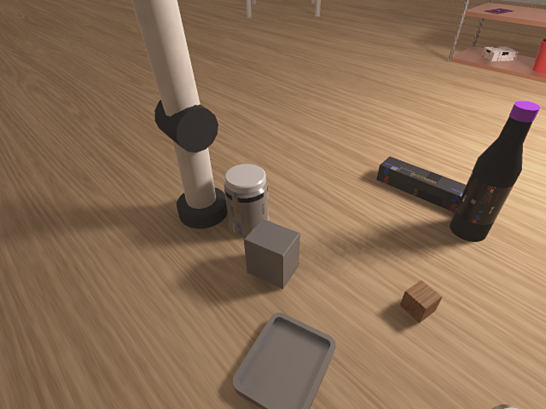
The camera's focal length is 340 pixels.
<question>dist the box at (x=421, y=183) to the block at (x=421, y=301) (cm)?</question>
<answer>27.7</answer>
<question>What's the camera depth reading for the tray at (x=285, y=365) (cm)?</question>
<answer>42.8</answer>
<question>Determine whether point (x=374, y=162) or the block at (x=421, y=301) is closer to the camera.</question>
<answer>block at (x=421, y=301)</answer>
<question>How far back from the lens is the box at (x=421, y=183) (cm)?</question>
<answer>66.0</answer>
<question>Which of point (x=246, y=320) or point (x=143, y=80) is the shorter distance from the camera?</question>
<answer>point (x=246, y=320)</answer>
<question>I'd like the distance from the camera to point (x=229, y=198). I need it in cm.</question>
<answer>55.9</answer>
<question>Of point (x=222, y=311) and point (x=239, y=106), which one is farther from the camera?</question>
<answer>point (x=239, y=106)</answer>
